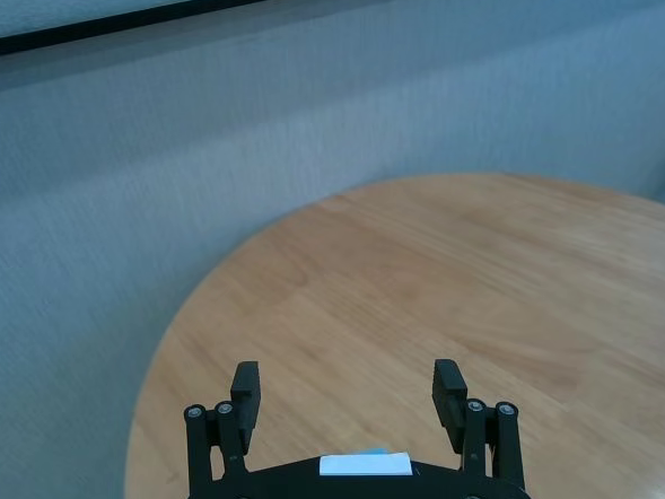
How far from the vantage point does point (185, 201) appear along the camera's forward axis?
1.565 feet

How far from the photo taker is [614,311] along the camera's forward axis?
38.5 centimetres

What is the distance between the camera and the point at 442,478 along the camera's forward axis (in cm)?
10.2

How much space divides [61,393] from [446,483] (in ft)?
1.814

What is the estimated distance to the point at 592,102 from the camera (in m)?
0.774

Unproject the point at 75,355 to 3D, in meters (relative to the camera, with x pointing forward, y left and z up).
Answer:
(0.498, 0.297, -0.122)

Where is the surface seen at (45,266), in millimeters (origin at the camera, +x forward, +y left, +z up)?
(431, 287, -17)

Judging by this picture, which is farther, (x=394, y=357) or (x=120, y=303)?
(x=120, y=303)

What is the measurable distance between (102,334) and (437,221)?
1.342 ft

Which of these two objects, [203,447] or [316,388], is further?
[316,388]

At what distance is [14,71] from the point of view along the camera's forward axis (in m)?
0.341

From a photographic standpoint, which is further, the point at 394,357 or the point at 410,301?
the point at 410,301

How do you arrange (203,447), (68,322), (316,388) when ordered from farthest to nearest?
(68,322) → (316,388) → (203,447)

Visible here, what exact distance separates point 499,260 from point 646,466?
212 mm

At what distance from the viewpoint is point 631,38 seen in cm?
73.9

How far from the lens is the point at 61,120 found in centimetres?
37.6

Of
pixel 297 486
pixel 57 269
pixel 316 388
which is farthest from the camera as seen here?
pixel 57 269

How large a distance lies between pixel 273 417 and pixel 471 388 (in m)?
0.152

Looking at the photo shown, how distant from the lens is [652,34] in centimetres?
76.2

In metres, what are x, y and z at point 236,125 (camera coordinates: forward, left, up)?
(0.463, 0.101, 0.130)

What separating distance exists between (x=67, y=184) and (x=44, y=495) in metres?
0.447

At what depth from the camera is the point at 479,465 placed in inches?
4.75

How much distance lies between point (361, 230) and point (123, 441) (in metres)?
0.443
